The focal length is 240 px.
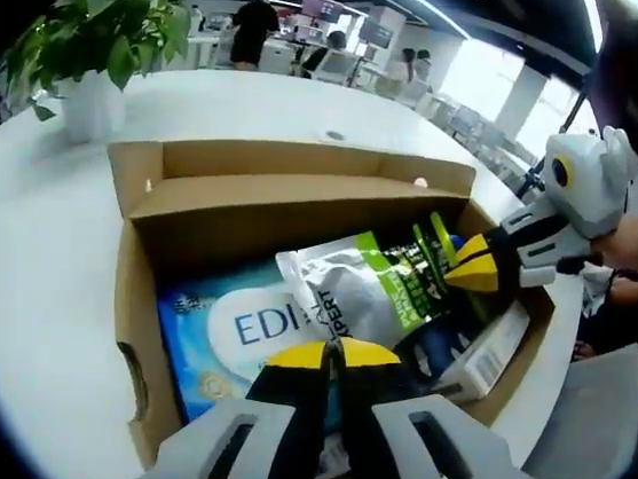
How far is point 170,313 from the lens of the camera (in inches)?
4.71

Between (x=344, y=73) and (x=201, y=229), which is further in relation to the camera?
(x=344, y=73)

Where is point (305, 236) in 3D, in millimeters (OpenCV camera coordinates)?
(-9, -2, 157)

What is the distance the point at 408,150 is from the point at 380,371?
0.55 meters

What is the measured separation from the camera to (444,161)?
255 mm

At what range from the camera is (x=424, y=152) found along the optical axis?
55.7 centimetres

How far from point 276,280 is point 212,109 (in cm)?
43.1

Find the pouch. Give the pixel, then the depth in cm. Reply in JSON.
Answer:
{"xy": [360, 290], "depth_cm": 14.5}

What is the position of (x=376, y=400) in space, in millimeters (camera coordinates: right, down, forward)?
(16, 48, 59)

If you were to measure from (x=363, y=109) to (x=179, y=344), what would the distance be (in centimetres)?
77.8

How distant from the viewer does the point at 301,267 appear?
145 mm

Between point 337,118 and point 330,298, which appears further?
point 337,118

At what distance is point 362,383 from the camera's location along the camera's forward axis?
0.225ft

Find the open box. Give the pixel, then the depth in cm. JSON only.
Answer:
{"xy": [142, 304], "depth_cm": 8.6}

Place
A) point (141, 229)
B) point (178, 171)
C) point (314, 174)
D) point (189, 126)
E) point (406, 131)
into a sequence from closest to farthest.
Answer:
point (141, 229) → point (178, 171) → point (314, 174) → point (189, 126) → point (406, 131)

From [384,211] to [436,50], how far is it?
21.348ft

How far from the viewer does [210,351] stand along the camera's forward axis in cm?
11.6

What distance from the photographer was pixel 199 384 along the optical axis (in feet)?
0.33

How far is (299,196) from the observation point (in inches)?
5.43
